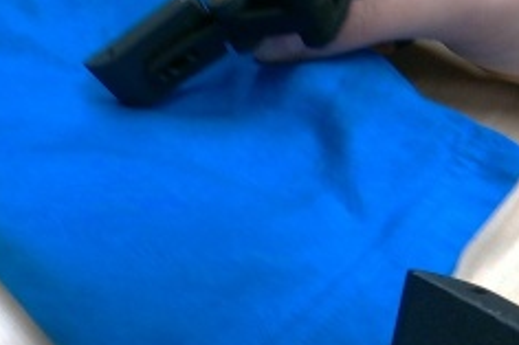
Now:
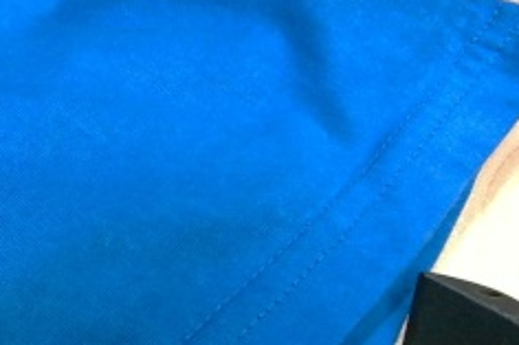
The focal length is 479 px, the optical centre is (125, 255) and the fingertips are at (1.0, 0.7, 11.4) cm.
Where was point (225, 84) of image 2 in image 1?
[271, 168]
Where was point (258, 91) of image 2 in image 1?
[291, 174]
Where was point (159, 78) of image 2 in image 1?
[220, 157]
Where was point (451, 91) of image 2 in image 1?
[442, 188]
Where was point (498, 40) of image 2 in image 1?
[476, 154]
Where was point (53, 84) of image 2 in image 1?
[132, 148]
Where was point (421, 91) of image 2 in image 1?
[420, 186]
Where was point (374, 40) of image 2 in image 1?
[385, 146]
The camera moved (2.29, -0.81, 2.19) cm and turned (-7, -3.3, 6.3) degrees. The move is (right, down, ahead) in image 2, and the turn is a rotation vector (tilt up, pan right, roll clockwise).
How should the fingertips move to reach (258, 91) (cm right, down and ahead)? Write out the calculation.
Match in image 1: (291, 174)
Lens distortion: small
Without the rotation = (291, 174) rotated by (7, 3.3, -6.3) degrees = (315, 89)
Shift in x = 315 − 258 = 57 px
Pixels from centre = 315 − 125 = 190 px
Depth = (focal length × move right − pixels from centre × move ahead) ÷ shift = (479 × 2.29 − 190 × 2.19) ÷ 57 = (1096.91 − 416.1) ÷ 57 = 680.81 ÷ 57 = 11.9 cm
Right of the camera = (x − centre x) × depth ÷ focal length = (258 − 125) × 11.9 ÷ 479 = 3.3 cm
Down from the camera = (y − centre y) × depth ÷ focal length = (91 − 255) × 11.9 ÷ 479 = -4.1 cm
Offset = (right, down, depth) − fingertips = (3.3, -4.1, 11.9) − (1.0, 0.7, 11.4) = (2.3, -4.8, 0.5) cm
Between the fingers? no
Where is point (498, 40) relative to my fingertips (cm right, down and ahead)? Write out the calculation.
Match in image 1: (476, 154)
Lens distortion: small, but the parallax is too slight for a reliable depth
Depth by eye ≈ 13.2 cm
Right of the camera = (x − centre x) × depth ÷ focal length = (498 − 125) × 13.2 ÷ 479 = 10.3 cm
Down from the camera = (y − centre y) × depth ÷ focal length = (40 − 255) × 13.2 ÷ 479 = -5.9 cm
Offset = (right, down, depth) − fingertips = (10.3, -5.9, 13.2) − (1.0, 0.7, 11.4) = (9.3, -6.6, 1.8) cm
Between the fingers? no
